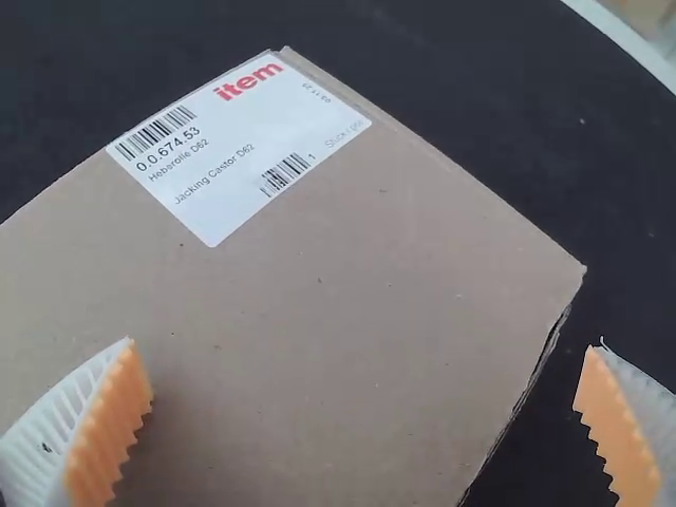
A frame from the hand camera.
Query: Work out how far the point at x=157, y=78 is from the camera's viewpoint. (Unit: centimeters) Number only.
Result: 28.9
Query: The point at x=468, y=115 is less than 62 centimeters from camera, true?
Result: Yes.
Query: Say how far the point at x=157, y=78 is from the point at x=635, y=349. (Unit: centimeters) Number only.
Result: 30.2
